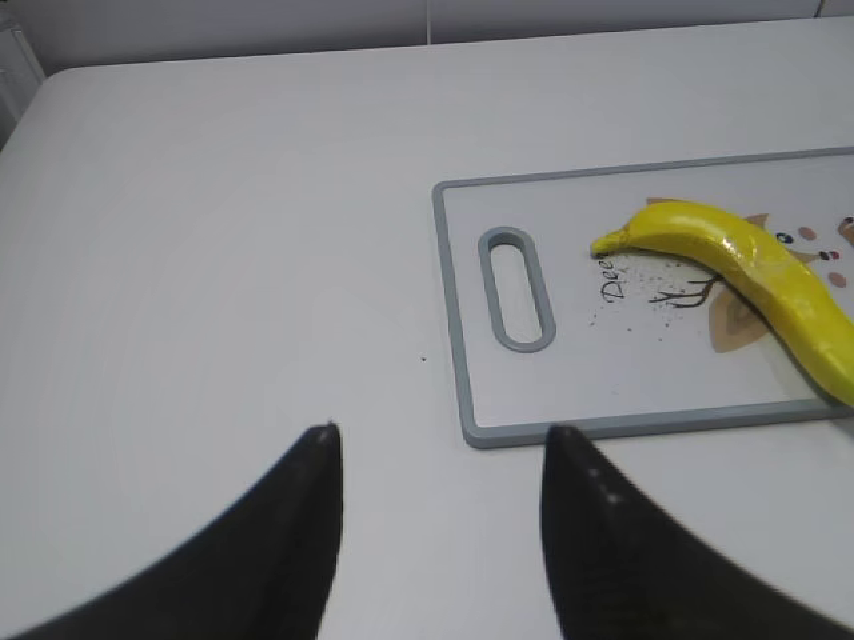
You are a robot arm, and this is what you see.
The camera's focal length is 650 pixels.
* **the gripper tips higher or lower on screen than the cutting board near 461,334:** lower
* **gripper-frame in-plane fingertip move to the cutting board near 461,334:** 1.6 centimetres right, 9.5 centimetres down
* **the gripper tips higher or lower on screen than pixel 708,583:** higher
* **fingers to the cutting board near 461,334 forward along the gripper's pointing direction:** 28.5 centimetres
